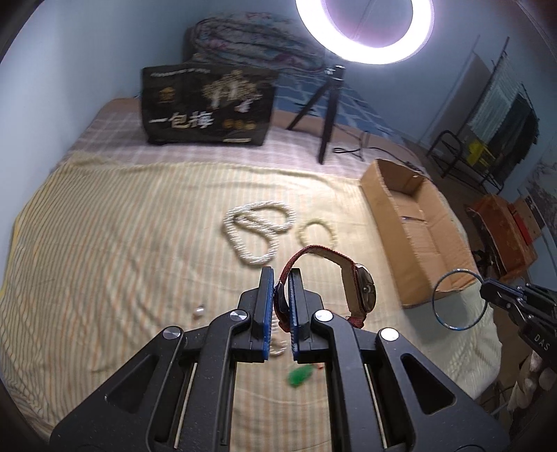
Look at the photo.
Measure how far point (312, 399) and point (141, 145) are from each other. I need it in inches. 18.1
Measure how far point (250, 46) and point (272, 37) are from each other. I need it in inches. 4.8
Measure how far point (168, 211) and point (267, 184) are from each other. I need it in inches. 6.0
Ranking point (168, 211) and point (141, 145) by distance from the camera, which comes out farther? point (141, 145)
please estimate depth for point (159, 140)
I need it in inches. 13.0
Work out how far point (250, 46) is from the camera's viewpoint. I need it in inches. 31.3
closest to cam between point (267, 184) and point (272, 37)? point (267, 184)
